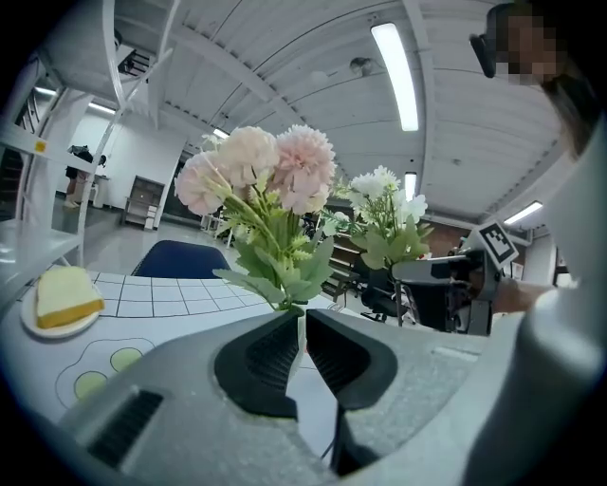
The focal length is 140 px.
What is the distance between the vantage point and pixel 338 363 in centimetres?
7.0

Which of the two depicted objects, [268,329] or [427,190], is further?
[427,190]

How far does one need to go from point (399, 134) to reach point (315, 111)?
133.6 cm

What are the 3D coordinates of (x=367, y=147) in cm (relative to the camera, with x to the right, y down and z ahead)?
(117.1, -167.8, 221.5)

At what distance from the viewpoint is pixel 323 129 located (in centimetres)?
212.9

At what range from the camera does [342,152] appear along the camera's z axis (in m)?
2.601

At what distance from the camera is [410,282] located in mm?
153

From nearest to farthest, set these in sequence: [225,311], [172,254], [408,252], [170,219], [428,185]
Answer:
[408,252]
[225,311]
[172,254]
[428,185]
[170,219]

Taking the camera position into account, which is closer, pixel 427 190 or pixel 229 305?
pixel 229 305

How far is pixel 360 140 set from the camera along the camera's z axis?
6.938ft

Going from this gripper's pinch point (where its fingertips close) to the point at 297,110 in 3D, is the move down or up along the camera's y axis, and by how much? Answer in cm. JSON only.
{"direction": "up", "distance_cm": 210.8}

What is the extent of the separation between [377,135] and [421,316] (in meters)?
2.679

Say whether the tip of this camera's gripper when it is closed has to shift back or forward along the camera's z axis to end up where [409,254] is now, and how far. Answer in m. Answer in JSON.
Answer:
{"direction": "forward", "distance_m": 0.064}

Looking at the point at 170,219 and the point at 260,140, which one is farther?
the point at 170,219

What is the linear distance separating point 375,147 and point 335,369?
2984 millimetres

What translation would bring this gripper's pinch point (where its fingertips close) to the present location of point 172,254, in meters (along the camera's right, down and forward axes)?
(-0.470, 0.001, 0.289)

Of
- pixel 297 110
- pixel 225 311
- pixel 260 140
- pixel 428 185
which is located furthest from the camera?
pixel 428 185

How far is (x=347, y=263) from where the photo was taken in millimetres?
3780

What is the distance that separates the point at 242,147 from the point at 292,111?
102.96 inches

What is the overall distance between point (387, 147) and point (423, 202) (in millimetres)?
2672

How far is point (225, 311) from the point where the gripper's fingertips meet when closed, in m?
0.273

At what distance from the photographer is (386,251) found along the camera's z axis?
0.196m

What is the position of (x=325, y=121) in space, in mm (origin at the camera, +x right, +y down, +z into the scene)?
(366, -1924, 1913)

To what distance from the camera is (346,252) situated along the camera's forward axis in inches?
154.47

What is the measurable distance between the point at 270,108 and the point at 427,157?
2.615 metres

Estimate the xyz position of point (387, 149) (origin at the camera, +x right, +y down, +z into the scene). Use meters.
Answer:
(1.482, -1.588, 2.058)

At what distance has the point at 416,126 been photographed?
3.581ft
